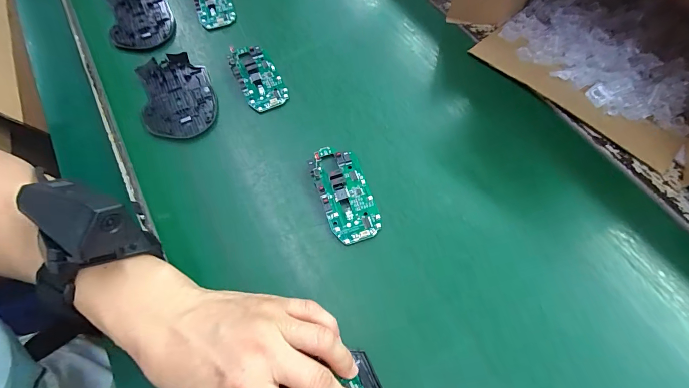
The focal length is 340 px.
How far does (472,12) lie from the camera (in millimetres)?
382

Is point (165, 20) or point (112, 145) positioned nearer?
point (112, 145)

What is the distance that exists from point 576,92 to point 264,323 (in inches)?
14.74

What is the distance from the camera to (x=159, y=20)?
15.59 inches

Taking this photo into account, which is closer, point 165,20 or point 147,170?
point 147,170

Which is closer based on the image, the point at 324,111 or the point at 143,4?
the point at 324,111

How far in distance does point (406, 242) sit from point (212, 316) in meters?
0.163

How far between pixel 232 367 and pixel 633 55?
46.5cm

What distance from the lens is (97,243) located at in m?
0.186

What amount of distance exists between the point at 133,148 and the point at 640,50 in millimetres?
528

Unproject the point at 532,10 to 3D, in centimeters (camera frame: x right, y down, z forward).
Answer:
(22.1, -21.6, 39.7)

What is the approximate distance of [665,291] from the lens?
267 millimetres

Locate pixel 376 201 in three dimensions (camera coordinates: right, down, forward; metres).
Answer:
(0.029, 0.007, 0.306)

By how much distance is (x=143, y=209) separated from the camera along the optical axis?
303mm

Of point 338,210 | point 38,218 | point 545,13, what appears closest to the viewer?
point 38,218

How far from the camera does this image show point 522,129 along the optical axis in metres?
0.347

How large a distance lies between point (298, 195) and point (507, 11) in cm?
31.9

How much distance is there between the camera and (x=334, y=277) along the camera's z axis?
0.277 metres

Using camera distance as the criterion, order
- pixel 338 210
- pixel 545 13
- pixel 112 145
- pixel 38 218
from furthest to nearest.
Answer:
pixel 545 13
pixel 112 145
pixel 338 210
pixel 38 218

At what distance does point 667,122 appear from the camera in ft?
1.097

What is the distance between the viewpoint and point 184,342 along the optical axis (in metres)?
0.195

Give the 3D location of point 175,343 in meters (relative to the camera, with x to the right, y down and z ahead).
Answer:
(-0.098, 0.086, 0.194)

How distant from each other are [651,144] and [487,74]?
6.61 inches
